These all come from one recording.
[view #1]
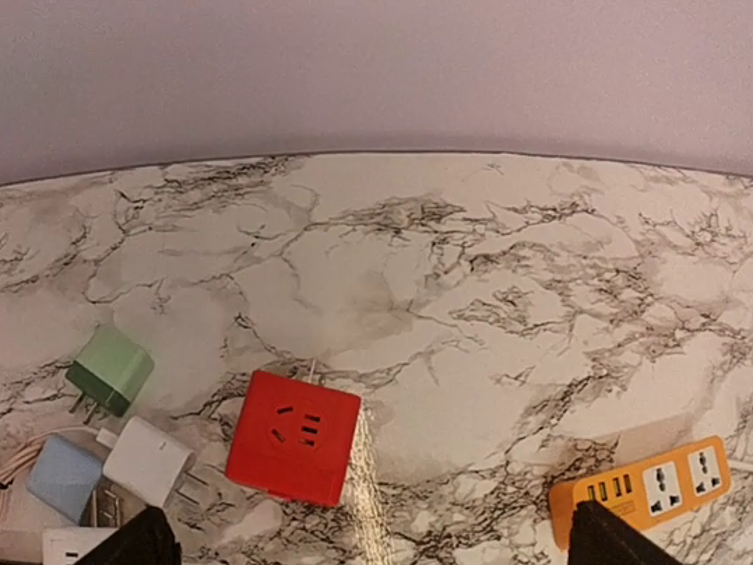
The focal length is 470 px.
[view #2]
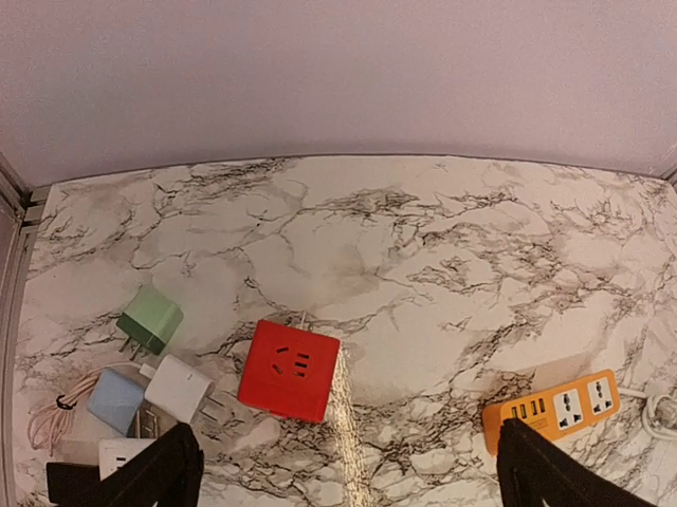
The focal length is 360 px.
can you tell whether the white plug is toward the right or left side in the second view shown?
left
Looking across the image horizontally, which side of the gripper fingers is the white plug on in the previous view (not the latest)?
left
